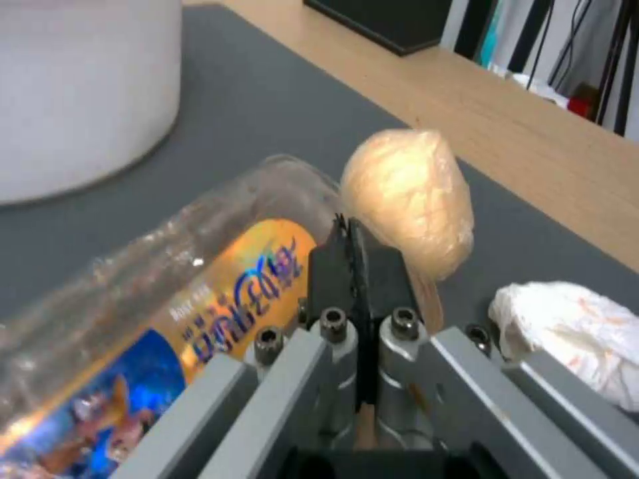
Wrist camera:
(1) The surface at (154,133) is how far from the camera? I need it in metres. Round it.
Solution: 0.23 m
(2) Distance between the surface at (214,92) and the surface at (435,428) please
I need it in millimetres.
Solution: 285 mm
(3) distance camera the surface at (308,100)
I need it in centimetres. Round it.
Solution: 32 cm
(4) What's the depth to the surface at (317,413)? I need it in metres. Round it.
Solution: 0.08 m
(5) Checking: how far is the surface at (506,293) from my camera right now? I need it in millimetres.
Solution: 173 mm
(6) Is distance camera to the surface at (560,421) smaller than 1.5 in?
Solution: no
